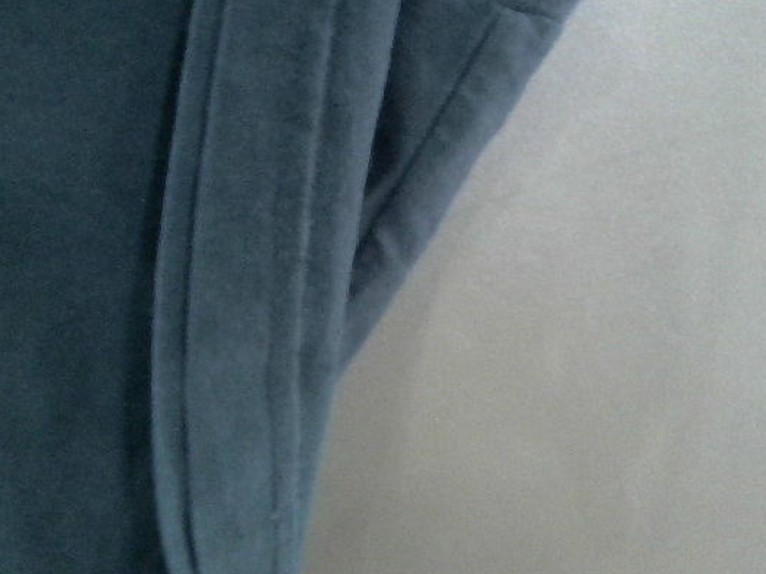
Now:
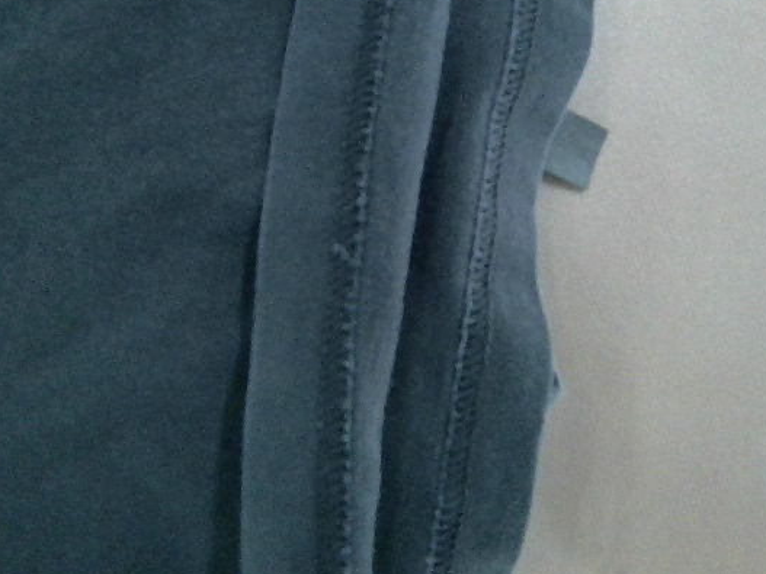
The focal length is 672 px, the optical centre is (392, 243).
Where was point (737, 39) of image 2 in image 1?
out of view
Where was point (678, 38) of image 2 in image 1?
out of view
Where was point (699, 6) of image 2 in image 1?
out of view
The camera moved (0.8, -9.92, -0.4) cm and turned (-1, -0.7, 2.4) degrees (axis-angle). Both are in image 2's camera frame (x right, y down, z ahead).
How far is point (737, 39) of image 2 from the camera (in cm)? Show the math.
Same point in image 1: out of view, so can't triangulate
Depth by eye ≈ 17.5 cm
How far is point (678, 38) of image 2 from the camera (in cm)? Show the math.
Same point in image 1: out of view, so can't triangulate
Depth by eye ≈ 17.2 cm
